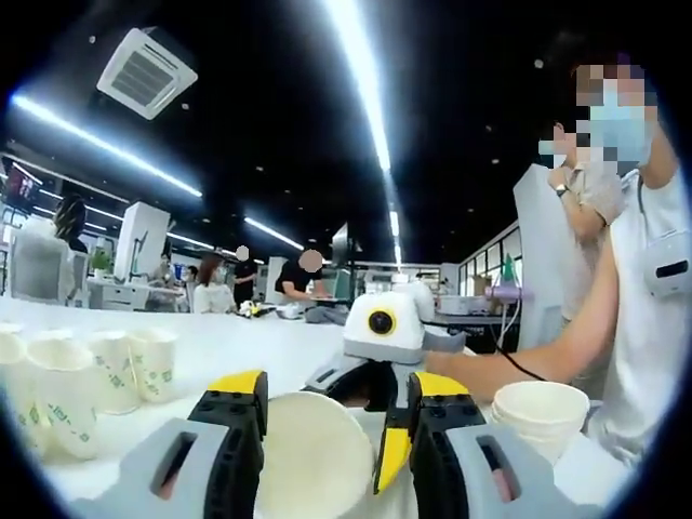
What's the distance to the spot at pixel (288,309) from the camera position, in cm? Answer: About 127.6 cm
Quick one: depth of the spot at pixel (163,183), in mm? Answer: About 3021 mm
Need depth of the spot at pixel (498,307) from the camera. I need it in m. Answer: About 2.671 m
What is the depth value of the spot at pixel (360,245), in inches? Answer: About 215.5 in
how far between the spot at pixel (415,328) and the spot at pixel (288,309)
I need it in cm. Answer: About 116.0 cm
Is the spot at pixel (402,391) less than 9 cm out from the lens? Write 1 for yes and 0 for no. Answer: 0
